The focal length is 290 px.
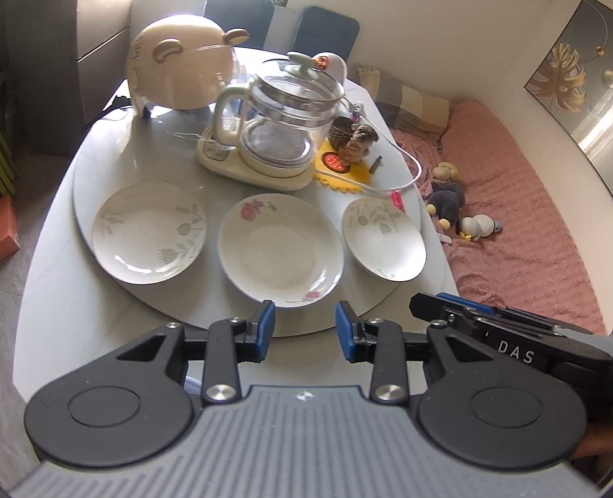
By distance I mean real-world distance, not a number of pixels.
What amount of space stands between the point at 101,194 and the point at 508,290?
1622mm

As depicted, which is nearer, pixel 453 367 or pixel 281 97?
pixel 453 367

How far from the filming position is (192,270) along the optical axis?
0.407 metres

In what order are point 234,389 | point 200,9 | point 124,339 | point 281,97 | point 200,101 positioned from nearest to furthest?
point 234,389 → point 124,339 → point 281,97 → point 200,101 → point 200,9

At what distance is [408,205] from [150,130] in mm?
609

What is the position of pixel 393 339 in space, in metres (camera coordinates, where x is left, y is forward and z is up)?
(-0.030, 0.092, -0.033)

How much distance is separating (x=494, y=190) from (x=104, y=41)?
7.361ft

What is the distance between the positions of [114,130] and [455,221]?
4.660 ft

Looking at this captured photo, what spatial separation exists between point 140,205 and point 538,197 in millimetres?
1730

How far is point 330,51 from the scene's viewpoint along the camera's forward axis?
1.405m

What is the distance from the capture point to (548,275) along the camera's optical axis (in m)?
1.054

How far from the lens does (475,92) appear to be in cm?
164.9

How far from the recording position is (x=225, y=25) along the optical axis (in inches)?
42.27

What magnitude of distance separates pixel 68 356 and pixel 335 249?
1.500 feet

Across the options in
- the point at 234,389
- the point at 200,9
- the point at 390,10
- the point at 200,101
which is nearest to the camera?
the point at 234,389

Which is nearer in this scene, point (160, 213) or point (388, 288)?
point (160, 213)

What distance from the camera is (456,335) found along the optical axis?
0.089m

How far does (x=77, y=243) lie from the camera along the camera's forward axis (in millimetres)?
375

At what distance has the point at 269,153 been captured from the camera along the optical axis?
485 mm

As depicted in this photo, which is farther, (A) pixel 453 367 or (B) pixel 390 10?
(B) pixel 390 10

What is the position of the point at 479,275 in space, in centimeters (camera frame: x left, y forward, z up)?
(-82.5, 119.6, -15.3)

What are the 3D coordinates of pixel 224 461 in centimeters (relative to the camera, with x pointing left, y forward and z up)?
(1.4, 4.0, -3.9)

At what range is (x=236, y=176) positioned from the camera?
49.7 centimetres
